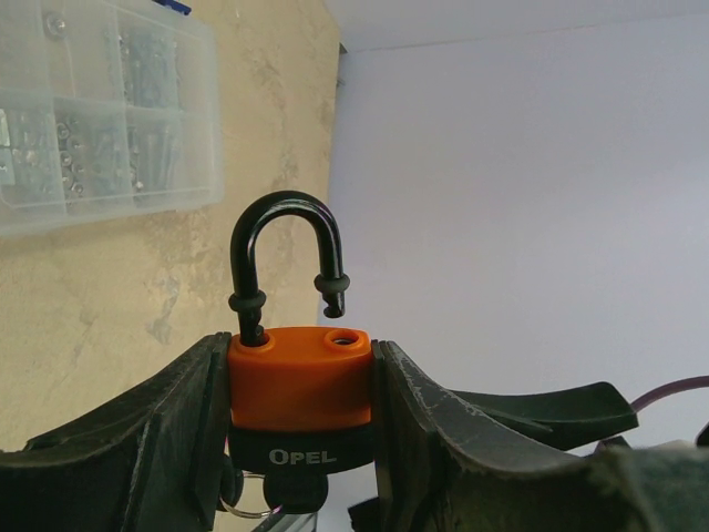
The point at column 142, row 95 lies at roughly 29.9 cm from the camera.
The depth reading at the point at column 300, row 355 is 12.9 cm.
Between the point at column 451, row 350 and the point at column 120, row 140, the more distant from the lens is the point at column 451, row 350.
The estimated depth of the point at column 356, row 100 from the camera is 80.1 cm.
